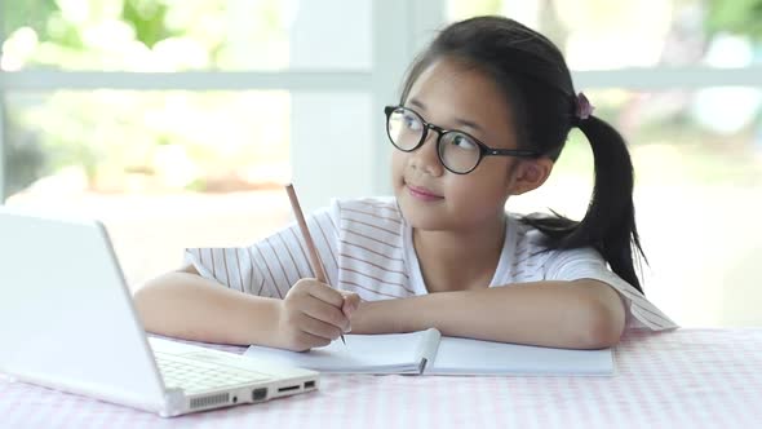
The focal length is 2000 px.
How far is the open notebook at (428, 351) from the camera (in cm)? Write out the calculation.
Edge pixels: (244, 351), (612, 351)
Actual size ≈ 34.1 cm
Size in the image = 612 - 244 = 368 px
Depth = focal length · actual size / size in the image = 2000 · 34.1 / 368 = 185.3 cm
